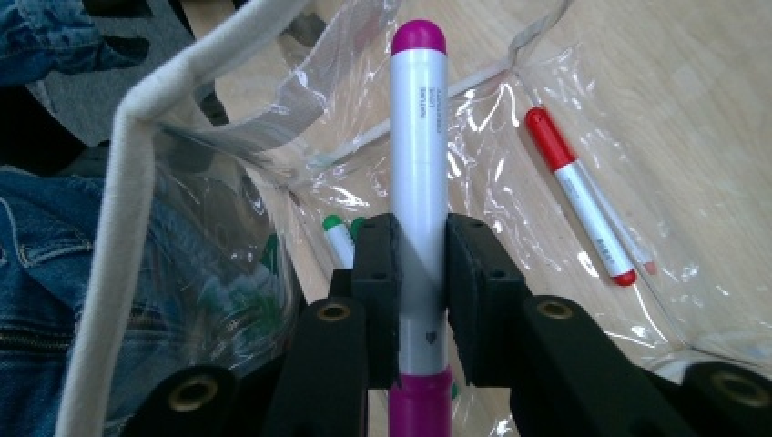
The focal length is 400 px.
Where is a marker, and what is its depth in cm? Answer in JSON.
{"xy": [563, 164], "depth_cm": 27.0}
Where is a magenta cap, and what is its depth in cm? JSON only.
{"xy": [419, 33], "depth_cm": 11.4}
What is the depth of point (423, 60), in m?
0.115
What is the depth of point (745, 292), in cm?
26.6
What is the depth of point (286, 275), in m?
0.294
